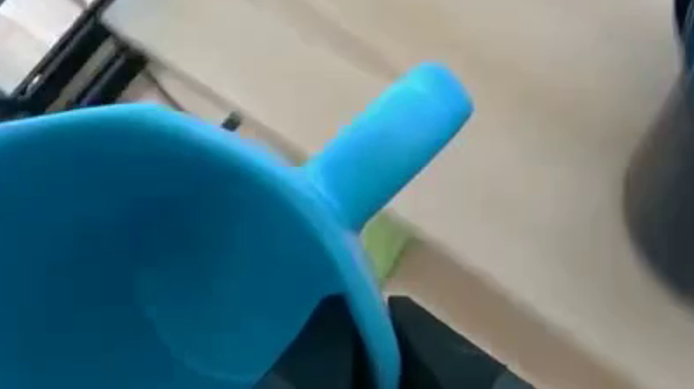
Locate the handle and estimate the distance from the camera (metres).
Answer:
(397, 131), 0.109 metres

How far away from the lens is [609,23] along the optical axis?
0.252 metres

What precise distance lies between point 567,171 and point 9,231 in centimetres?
18.8

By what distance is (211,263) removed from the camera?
0.135 m

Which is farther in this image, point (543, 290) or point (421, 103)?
point (543, 290)

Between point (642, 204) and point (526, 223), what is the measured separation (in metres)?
0.040

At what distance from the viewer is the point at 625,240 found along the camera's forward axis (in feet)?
0.668

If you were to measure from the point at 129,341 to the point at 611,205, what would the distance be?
17.1cm

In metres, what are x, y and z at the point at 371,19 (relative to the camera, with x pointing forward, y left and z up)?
(0.280, -0.011, 0.084)

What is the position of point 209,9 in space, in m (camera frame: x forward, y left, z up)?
(0.301, 0.073, 0.097)

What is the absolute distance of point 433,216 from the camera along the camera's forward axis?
224 mm

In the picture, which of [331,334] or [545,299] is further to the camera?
[545,299]

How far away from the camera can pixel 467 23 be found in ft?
0.880

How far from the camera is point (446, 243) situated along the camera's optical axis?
0.716 feet

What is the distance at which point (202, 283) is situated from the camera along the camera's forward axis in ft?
0.451

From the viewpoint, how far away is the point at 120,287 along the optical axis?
136 mm

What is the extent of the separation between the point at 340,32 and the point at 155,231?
0.584 ft
